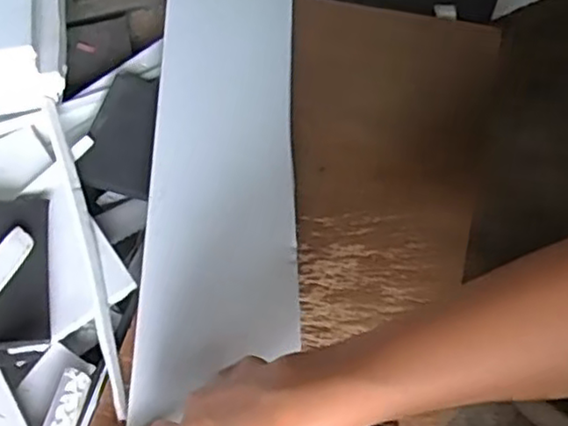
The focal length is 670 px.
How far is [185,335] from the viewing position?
0.49 metres

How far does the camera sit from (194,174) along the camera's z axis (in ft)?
1.80

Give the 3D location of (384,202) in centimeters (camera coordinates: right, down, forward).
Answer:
(7.9, -0.9, 54.9)

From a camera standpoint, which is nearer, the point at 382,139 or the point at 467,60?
the point at 382,139

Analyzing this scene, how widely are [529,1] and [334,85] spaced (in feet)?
0.99

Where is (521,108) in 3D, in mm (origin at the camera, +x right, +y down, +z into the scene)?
(226, -101, 668)

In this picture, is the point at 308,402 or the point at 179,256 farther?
the point at 179,256

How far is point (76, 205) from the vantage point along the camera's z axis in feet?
1.76

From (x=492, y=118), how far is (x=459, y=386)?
0.41m

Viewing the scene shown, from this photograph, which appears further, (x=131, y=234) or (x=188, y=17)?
(x=188, y=17)

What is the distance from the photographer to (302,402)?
1.019 feet

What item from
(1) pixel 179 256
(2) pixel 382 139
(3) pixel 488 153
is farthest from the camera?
(3) pixel 488 153

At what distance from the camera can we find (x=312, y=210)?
546 mm

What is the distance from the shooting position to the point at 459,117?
625mm

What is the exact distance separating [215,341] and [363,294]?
0.12 metres

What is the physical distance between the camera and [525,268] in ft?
0.96

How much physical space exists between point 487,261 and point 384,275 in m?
0.15

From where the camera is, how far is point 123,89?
0.61 metres

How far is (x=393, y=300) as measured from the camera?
51.4 centimetres

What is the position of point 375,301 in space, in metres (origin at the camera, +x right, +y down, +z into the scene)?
(0.066, 0.065, 0.514)

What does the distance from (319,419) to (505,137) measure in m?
0.42

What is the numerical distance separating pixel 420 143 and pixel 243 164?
0.505 ft

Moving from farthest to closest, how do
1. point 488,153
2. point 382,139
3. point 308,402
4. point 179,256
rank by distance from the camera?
1. point 488,153
2. point 382,139
3. point 179,256
4. point 308,402
